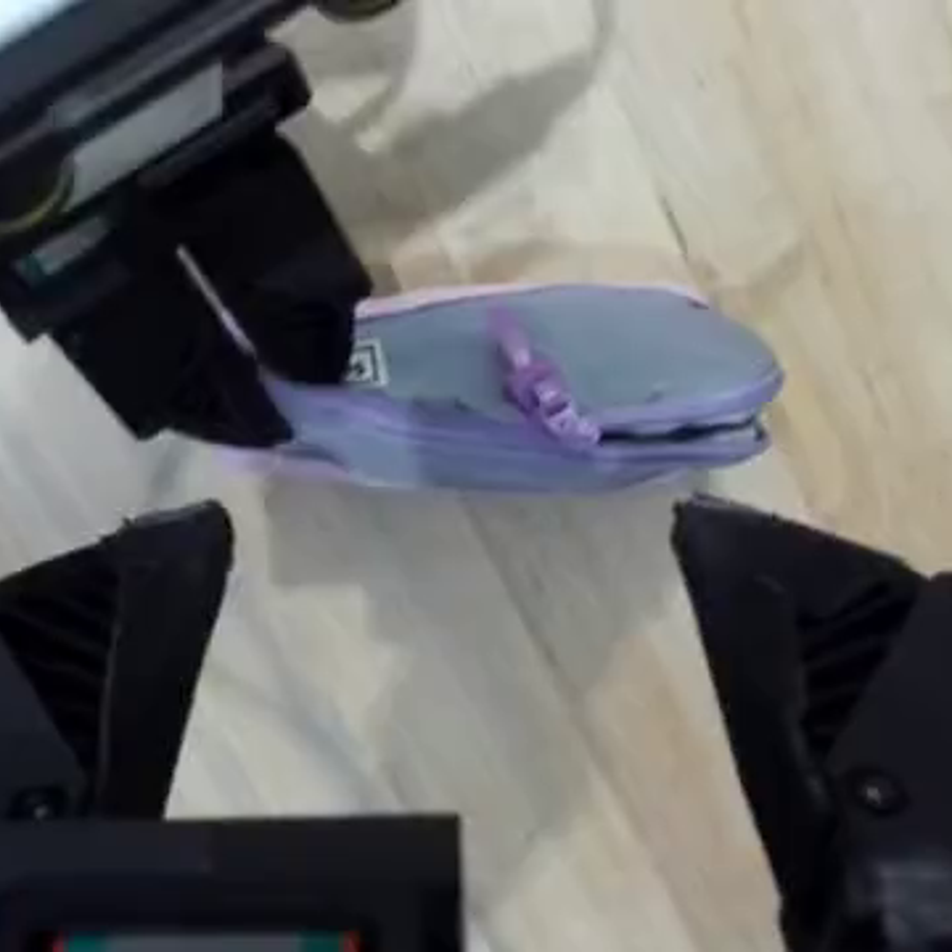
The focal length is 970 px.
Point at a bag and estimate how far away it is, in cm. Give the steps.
Position in the image: (530, 387)
Edges: (265, 387), (778, 387)
Apparent size = 778 - 265 = 513 px
True size ≈ 17.4 cm
Distance = focal length * true size / apparent size = 970 * 17.4 / 513 = 32.9 cm
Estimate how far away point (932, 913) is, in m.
0.098
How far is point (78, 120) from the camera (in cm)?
12.2
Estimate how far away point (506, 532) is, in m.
0.432
